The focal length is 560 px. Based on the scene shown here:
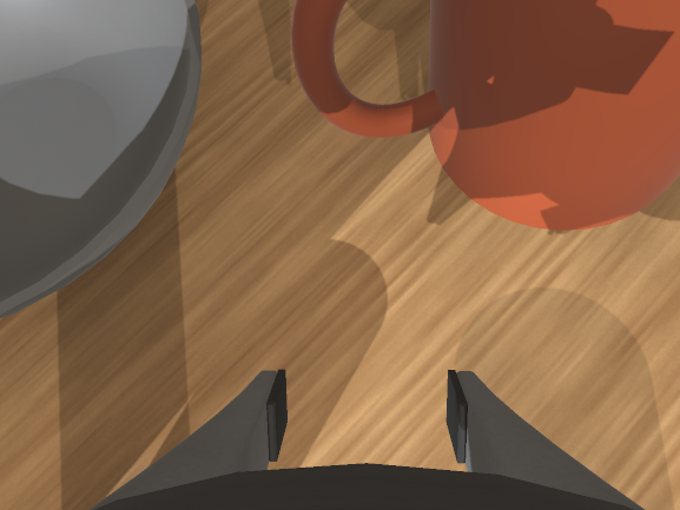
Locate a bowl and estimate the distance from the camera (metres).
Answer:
(71, 118), 0.211 metres

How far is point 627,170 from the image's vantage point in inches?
5.39

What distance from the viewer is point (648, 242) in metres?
0.170

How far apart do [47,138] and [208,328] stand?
0.099 meters

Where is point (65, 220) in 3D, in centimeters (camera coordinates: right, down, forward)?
(-9.6, -1.2, 19.5)

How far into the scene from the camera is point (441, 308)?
0.172 meters

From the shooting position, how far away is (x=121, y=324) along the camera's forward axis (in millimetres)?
184

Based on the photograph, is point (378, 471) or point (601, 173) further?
point (601, 173)

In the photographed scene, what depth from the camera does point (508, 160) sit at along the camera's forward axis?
5.80 inches

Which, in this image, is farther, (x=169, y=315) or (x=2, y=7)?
(x=2, y=7)

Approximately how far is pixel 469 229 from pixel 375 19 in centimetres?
9.3

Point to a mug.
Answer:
(543, 81)

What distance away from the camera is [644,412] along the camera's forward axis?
6.07 inches

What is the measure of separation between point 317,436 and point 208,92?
0.132 m

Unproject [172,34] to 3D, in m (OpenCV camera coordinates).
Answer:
(-0.058, -0.076, 0.191)

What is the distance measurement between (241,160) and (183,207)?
0.026 metres

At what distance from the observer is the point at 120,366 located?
179mm

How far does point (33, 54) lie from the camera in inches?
8.74

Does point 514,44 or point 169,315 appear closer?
point 514,44
